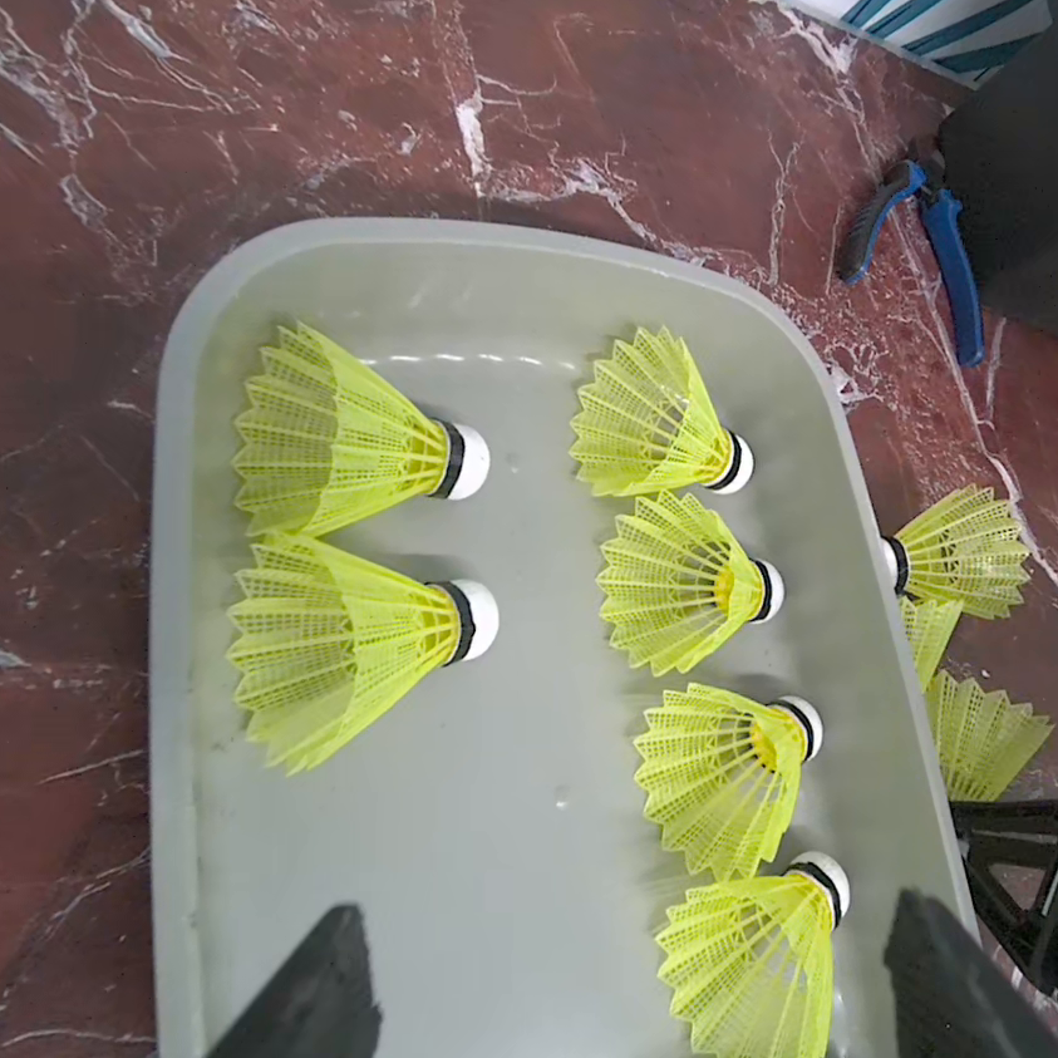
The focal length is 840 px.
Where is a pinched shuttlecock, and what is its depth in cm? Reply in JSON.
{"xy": [747, 939], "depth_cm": 29.9}
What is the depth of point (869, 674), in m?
0.341
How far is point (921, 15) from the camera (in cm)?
63.4
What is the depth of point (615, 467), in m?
0.334
